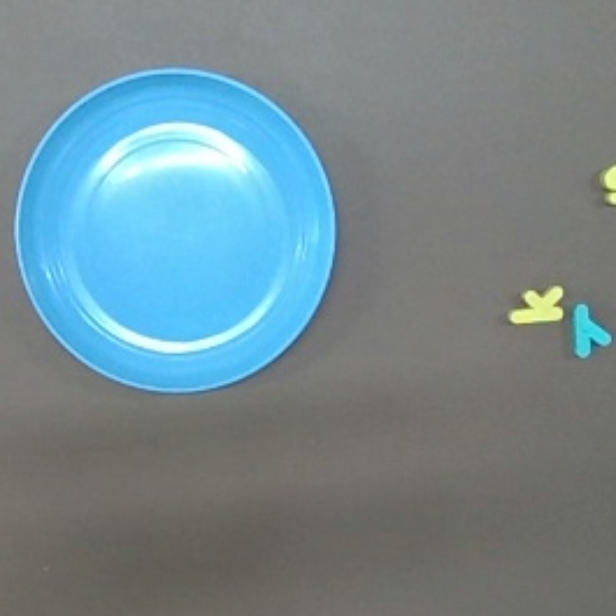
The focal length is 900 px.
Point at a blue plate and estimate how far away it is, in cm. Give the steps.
Pixel: (173, 205)
Endpoints: (175, 68), (175, 391)
Size in pixels = 391 - 68 = 323 px
True size ≈ 19.8 cm
Distance from the camera = focal length · true size / size in pixels = 900 · 19.8 / 323 = 55.2 cm
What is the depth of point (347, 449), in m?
0.602
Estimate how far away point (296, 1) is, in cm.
55.1
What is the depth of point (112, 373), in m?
0.576
